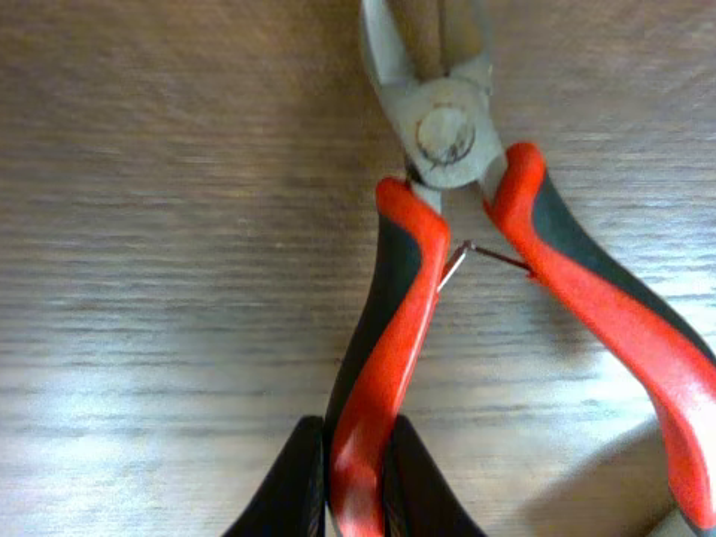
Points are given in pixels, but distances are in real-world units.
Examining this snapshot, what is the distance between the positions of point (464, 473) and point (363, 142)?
83 millimetres

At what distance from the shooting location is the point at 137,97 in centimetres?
8.0

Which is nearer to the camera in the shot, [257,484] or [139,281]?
[139,281]

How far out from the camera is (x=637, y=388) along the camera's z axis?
0.355 ft

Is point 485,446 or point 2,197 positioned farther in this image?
point 485,446

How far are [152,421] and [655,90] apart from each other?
119 millimetres

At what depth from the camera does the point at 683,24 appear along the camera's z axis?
7.8cm

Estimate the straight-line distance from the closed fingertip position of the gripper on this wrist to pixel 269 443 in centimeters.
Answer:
2.6

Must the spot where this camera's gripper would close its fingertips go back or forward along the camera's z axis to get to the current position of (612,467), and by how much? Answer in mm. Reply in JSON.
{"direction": "forward", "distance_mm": 23}

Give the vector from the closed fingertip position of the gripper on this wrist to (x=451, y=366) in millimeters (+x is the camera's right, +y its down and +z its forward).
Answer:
(21, -13, 9)

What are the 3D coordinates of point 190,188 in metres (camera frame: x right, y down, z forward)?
(-0.030, -0.014, 0.086)

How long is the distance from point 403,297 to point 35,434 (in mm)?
90

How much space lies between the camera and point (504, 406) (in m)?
0.109

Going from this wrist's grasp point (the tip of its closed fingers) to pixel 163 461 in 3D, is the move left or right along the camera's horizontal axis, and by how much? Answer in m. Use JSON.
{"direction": "left", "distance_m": 0.045}

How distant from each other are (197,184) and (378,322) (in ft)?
0.132

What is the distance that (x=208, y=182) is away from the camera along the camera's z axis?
86mm

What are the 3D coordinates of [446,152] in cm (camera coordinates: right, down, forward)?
(1.3, -1.7, 7.3)

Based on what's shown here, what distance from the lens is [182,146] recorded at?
83mm

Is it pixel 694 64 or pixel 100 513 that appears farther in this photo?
pixel 100 513

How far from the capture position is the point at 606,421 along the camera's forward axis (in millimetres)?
112

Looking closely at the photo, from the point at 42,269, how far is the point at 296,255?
4.8cm

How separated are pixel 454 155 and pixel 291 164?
0.094 ft

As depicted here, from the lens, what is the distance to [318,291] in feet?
0.313

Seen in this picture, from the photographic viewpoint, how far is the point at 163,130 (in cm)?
8.2

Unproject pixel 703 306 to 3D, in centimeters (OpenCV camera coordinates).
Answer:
(7.2, 0.8, 10.0)
